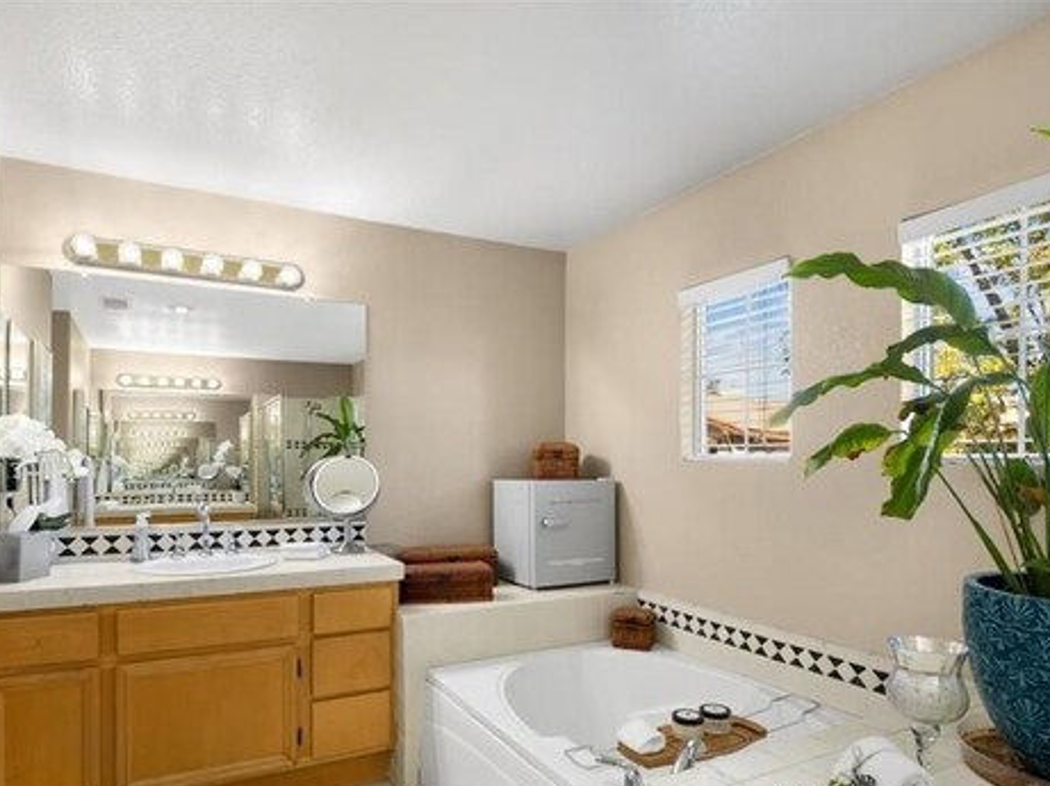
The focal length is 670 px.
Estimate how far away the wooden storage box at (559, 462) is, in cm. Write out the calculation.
Edges: (532, 460), (581, 460)
Real span ≈ 24.9 cm
Span in the image = 581 - 532 = 49 px
Depth = focal length * real span / span in the image = 670 * 24.9 / 49 = 340.5 cm
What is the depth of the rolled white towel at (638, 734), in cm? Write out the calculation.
Edges: (616, 736), (664, 736)
Real span ≈ 15.4 cm
Span in the image = 664 - 616 = 48 px
Depth = focal length * real span / span in the image = 670 * 15.4 / 48 = 215.0 cm
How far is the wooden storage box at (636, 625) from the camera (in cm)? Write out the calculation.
Edges: (609, 627), (657, 627)
Real span ≈ 21.6 cm
Span in the image = 657 - 609 = 48 px
Depth = focal length * real span / span in the image = 670 * 21.6 / 48 = 301.5 cm
